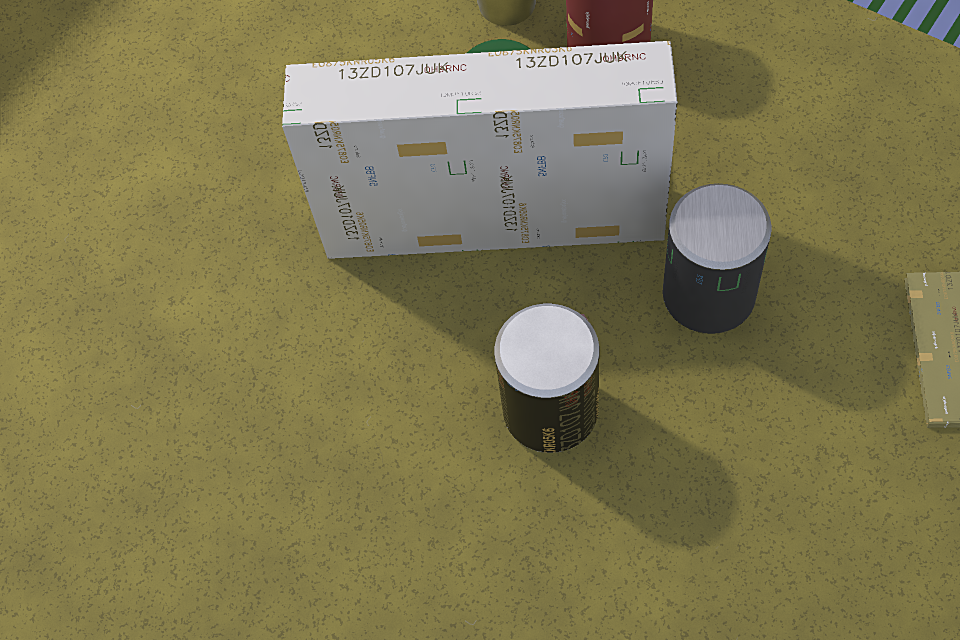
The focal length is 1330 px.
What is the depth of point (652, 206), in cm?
104.7
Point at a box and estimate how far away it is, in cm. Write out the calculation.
Pixel: (485, 148)
Opposite edges: (295, 163), (673, 140)
Span in the image = √((673 - 295)² + (163 - 140)²) = 379 px
Physical span ≈ 27.9 cm
Distance from the camera = focal length · physical span / span in the image = 1330 · 27.9 / 379 = 97.9 cm
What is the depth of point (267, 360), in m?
1.068
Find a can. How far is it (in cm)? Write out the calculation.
Pixel: (548, 377)
Opposite edges: (498, 378), (598, 378)
Span in the image = 598 - 498 = 100 px
Physical span ≈ 7.1 cm
Distance from the camera = focal length · physical span / span in the image = 1330 · 7.1 / 100 = 94.4 cm
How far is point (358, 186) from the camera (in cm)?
101.4
